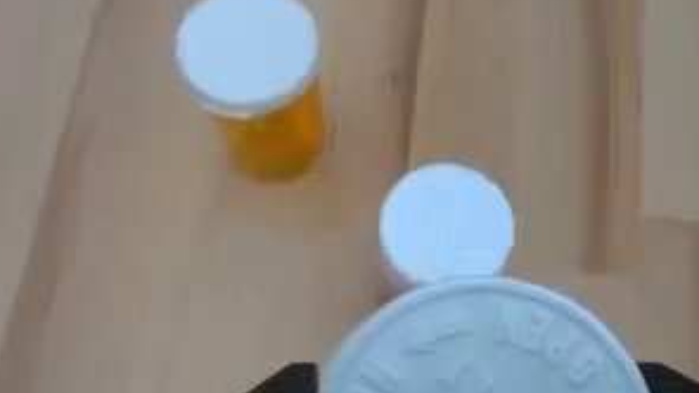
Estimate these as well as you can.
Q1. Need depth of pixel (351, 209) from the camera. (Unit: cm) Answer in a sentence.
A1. The distance between the lens and pixel (351, 209) is 30.2 cm.

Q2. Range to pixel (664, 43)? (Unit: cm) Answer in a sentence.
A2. The distance from the camera to pixel (664, 43) is 32.4 cm.

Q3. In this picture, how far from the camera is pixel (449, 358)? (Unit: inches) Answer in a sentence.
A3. Measured from the camera, pixel (449, 358) is 3.6 in away.

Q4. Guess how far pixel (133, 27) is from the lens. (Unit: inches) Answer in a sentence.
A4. Seen from the camera, pixel (133, 27) lies at a depth of 13.4 in.

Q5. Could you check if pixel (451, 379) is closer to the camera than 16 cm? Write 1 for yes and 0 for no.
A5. 1

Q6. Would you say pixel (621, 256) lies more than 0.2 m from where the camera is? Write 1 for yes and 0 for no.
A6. 1

